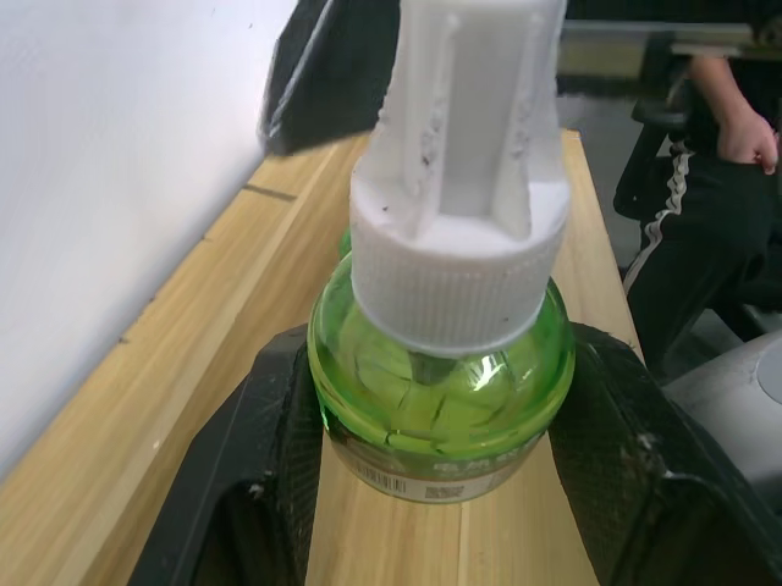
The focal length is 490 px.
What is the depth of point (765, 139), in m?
0.843
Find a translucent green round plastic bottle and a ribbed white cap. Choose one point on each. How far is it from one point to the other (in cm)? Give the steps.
Translucent green round plastic bottle: pixel (430, 427), depth: about 6.5 cm
Ribbed white cap: pixel (460, 194), depth: about 5.3 cm
Offset across the image: about 2.9 cm
Depth offset = 6.5 - 5.3 = 1.2 cm
Straight-line distance = sqrt(offset across the image^2 + depth offset^2) = sqrt(2.9^2 + 1.2^2) = 3.1 cm
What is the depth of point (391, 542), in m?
0.187
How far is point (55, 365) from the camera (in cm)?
23.6
